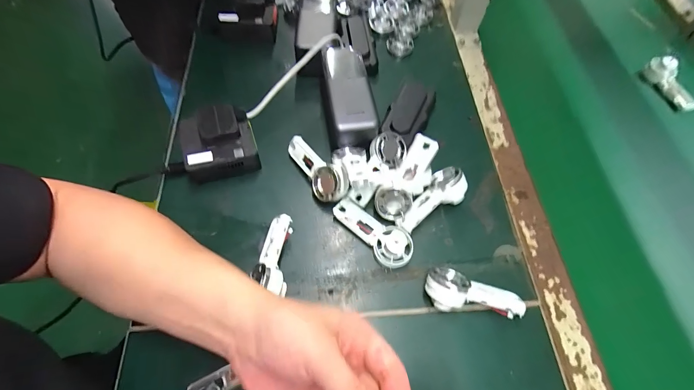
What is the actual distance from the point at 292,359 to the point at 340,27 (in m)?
0.459

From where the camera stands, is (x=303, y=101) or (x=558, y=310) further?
(x=303, y=101)

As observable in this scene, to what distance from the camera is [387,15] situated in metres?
0.518

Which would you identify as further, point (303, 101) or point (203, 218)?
point (303, 101)

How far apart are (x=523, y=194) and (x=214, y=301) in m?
0.355

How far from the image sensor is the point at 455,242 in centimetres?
35.9

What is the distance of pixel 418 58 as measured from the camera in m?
0.487

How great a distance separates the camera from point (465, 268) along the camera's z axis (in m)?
0.340

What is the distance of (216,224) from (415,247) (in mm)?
219

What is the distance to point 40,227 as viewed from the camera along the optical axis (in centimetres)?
25.0

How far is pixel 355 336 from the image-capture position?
236 mm

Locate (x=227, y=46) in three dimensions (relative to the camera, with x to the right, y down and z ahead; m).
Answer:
(-0.180, -0.225, 0.487)

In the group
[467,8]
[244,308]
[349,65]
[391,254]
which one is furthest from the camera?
[467,8]

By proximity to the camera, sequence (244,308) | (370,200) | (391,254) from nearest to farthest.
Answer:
(244,308) < (391,254) < (370,200)

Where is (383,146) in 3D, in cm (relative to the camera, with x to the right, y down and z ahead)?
(4.2, -5.6, 37.2)

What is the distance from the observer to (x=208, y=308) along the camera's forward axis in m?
0.234

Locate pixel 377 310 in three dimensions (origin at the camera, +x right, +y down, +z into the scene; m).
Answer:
(0.031, 0.115, 0.319)

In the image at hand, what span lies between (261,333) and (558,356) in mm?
277

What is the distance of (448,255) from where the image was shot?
1.157 feet

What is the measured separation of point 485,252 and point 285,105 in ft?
1.036

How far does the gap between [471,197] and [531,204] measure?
0.238ft

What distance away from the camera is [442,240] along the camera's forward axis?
360mm
